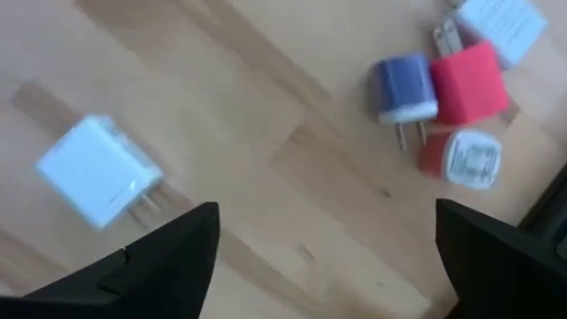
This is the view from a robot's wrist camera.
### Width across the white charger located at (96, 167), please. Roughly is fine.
roughly 0.05 metres

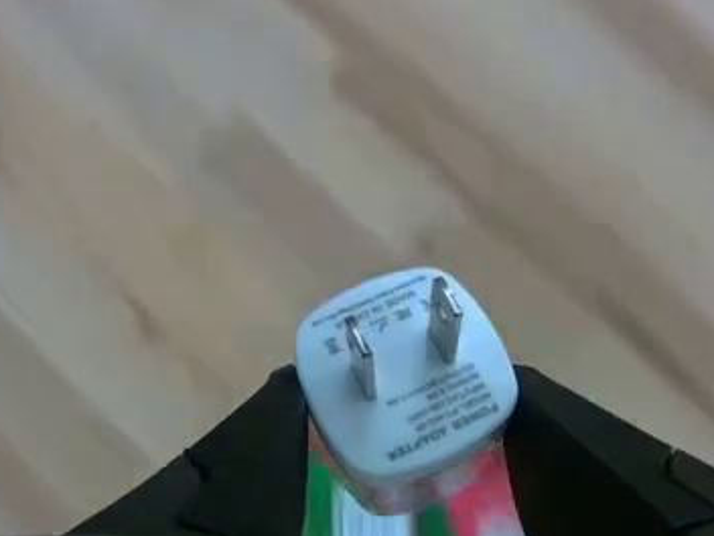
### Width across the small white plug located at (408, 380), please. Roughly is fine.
roughly 0.03 metres

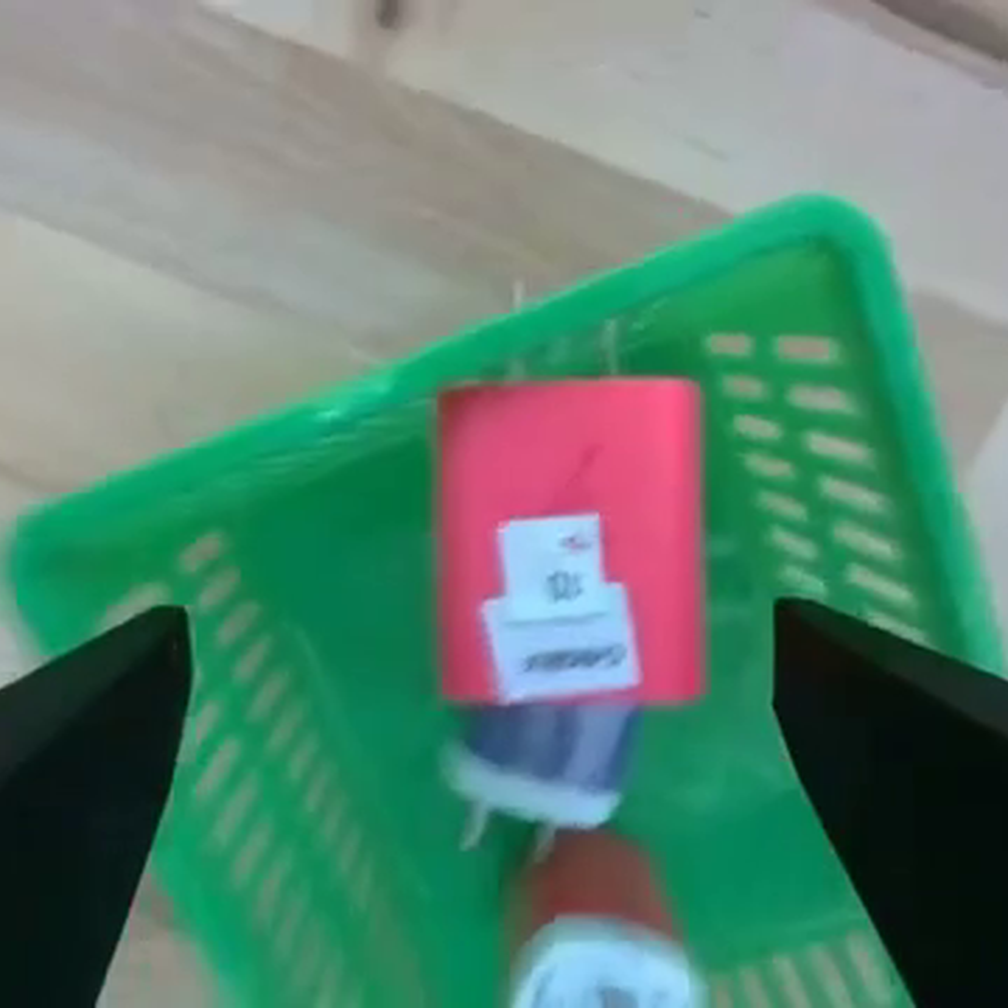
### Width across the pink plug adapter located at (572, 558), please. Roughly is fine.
roughly 0.03 metres

